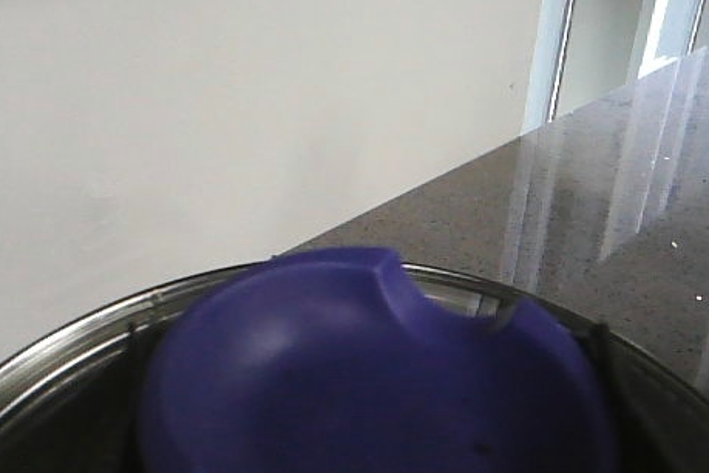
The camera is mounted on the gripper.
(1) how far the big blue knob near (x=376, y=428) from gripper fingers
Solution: It's 0.027 metres.
